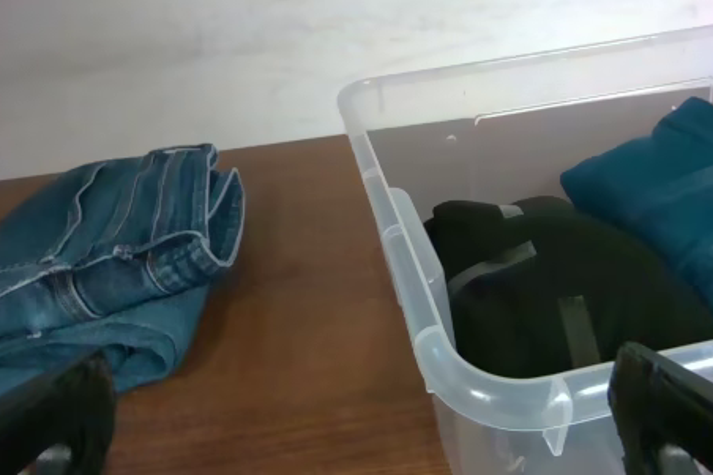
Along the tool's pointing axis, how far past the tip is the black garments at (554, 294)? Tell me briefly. 13.8 cm or so.
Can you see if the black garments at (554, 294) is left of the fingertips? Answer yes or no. No.
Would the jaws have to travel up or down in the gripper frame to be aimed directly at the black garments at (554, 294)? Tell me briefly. Move the gripper down.
